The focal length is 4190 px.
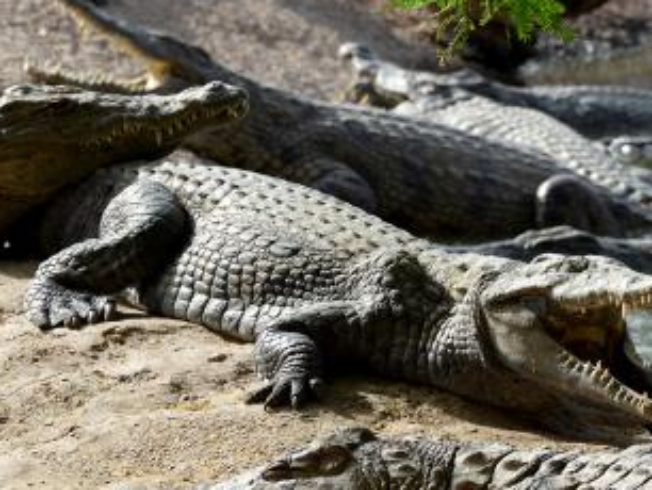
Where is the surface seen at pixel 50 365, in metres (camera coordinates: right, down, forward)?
(-0.76, 0.33, 11.57)

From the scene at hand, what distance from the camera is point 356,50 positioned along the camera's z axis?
2596 cm

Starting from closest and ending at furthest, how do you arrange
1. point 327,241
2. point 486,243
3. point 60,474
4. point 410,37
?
point 60,474 → point 327,241 → point 486,243 → point 410,37

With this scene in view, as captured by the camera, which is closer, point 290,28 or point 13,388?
point 13,388

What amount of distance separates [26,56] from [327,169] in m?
4.25

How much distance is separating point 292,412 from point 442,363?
716mm

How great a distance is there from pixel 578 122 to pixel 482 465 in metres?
17.7

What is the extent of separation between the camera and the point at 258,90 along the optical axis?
19853mm

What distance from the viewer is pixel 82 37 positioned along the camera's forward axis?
24.9 metres

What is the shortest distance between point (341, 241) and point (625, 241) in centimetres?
536

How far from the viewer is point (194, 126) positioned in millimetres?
14313

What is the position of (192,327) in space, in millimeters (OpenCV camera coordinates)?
(-403, 248, 12677)

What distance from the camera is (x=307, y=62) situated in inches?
1085

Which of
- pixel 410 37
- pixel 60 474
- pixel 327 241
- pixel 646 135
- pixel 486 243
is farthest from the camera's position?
pixel 410 37

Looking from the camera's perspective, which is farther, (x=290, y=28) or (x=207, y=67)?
(x=290, y=28)

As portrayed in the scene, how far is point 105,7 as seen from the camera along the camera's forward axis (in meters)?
27.0

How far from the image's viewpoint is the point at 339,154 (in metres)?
20.1

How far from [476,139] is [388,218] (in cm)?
116

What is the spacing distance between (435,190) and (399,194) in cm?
26

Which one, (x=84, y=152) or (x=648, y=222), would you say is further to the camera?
(x=648, y=222)

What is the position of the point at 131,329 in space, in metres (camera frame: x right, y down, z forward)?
(-0.58, 0.25, 12.41)

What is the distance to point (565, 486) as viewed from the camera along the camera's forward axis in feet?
27.9

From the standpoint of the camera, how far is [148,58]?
19359mm
